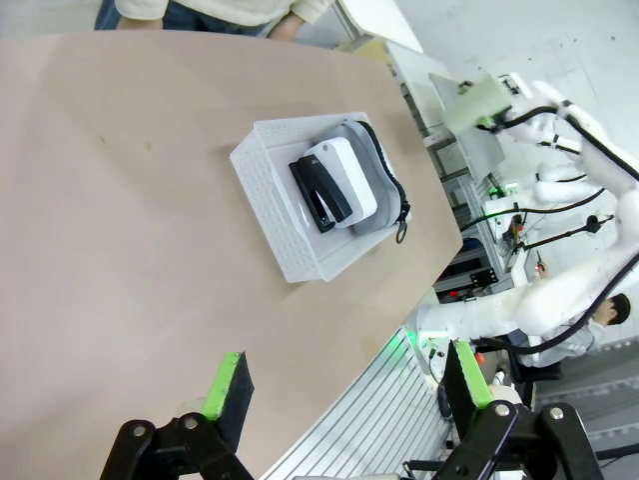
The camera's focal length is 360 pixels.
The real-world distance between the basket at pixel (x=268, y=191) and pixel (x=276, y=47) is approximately 35 centimetres.
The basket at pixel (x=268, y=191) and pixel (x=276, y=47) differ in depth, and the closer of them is the basket at pixel (x=268, y=191).
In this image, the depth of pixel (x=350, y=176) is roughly 54 centimetres.
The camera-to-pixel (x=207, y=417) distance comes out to 10 centimetres.
